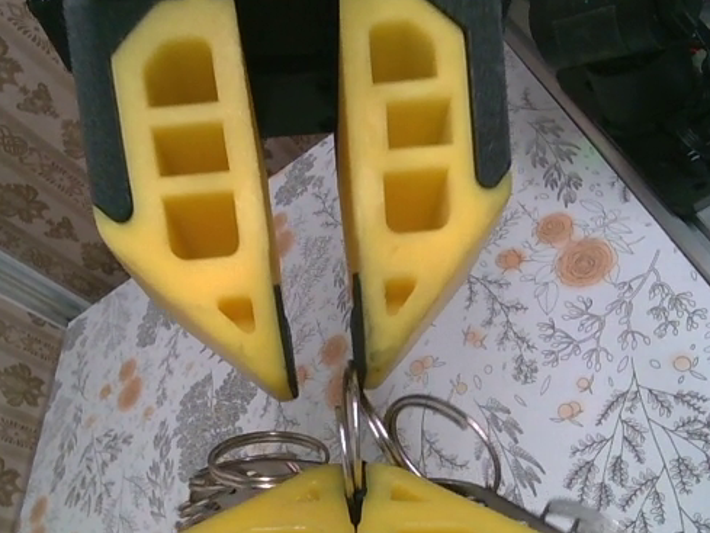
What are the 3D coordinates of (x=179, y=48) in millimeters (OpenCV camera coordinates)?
(-28, -35, 90)

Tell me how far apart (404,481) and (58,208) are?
0.806 m

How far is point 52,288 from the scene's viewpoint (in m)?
0.848

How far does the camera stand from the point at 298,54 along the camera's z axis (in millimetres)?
130

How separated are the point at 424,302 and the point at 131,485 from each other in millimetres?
543

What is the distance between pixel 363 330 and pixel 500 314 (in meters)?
0.335

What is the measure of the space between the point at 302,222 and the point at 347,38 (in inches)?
20.77

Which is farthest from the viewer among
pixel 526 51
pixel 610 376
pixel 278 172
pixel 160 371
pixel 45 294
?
pixel 45 294

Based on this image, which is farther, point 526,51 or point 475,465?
point 526,51

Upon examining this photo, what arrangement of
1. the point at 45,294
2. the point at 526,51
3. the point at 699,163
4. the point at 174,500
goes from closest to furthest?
the point at 699,163 < the point at 174,500 < the point at 526,51 < the point at 45,294

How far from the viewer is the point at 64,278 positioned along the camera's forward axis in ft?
2.790

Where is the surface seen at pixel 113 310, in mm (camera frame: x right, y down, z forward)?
(-331, 60, 767)

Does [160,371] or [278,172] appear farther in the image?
[278,172]

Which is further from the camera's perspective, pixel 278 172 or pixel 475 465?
pixel 278 172

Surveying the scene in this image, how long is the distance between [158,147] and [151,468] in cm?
52.1

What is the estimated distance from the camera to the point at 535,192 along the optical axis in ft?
1.481

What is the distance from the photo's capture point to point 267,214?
0.094 m

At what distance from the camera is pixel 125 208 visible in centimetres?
8.6

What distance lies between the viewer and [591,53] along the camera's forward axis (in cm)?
34.8

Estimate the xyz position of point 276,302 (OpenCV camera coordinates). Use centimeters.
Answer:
(-1.2, 0.6, 8.8)

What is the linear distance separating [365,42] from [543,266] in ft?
1.135

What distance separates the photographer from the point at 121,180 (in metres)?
0.087

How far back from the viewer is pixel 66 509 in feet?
1.897
